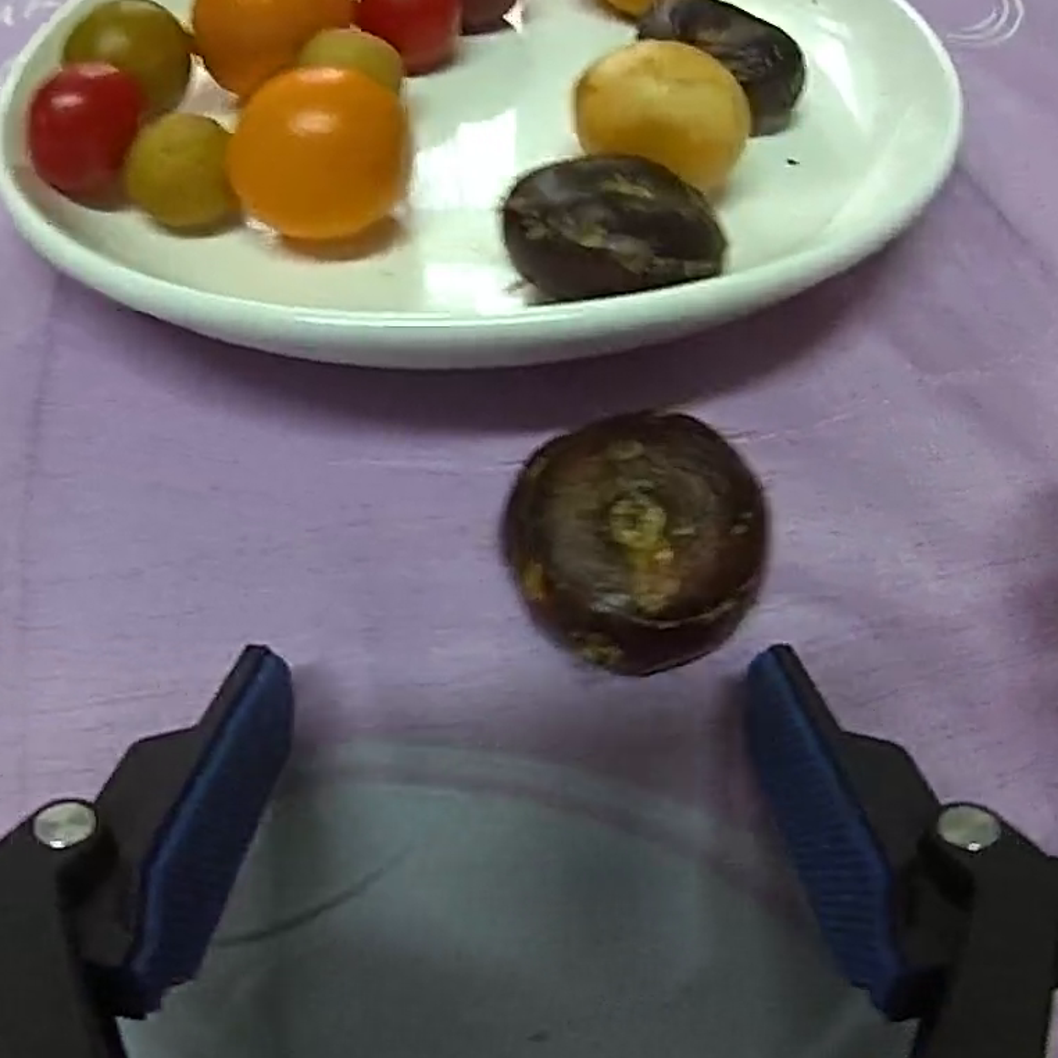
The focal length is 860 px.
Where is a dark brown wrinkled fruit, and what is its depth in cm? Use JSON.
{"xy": [636, 529], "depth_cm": 12.5}
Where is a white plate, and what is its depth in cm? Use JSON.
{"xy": [821, 192], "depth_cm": 18.9}
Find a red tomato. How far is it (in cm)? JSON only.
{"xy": [413, 3], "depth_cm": 20.9}
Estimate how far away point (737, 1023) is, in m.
0.097
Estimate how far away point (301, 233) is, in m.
0.168
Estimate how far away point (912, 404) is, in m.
0.162
